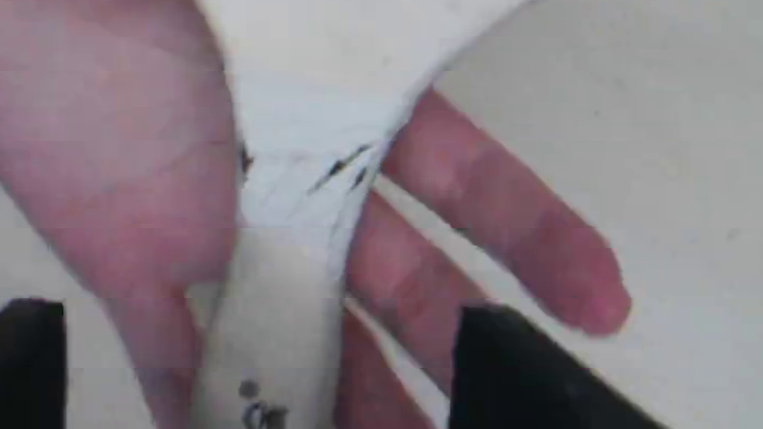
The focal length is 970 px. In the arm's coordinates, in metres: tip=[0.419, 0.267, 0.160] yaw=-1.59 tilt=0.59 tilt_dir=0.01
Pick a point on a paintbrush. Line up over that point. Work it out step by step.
Paintbrush: at (307, 63)
Going straight down, the gripper lands at: (259, 374)
Error right in the image ≈ 0.006 m
Error up in the image ≈ 0.044 m
Image right, in the arm's axes = (cos(yaw), sin(yaw)) = (cos(-1.59), sin(-1.59)) = (-0.019, -1.000)
Image up, in the arm's axes = (-sin(yaw), cos(yaw)) = (1.000, -0.019)
Move = error right · image right + error up · image up = 0.006 · (-0.019, -1.000) + 0.044 · (1.000, -0.019) = (0.044, -0.007) m
Goal = tip + move = (0.419, 0.267) + (0.044, -0.007) = (0.463, 0.260) m
Length of the move = √(0.044² + (-0.007)²) = 0.045 m
Lined up already (within 0.02 m)? 0.045 ≥ 0.02, so no
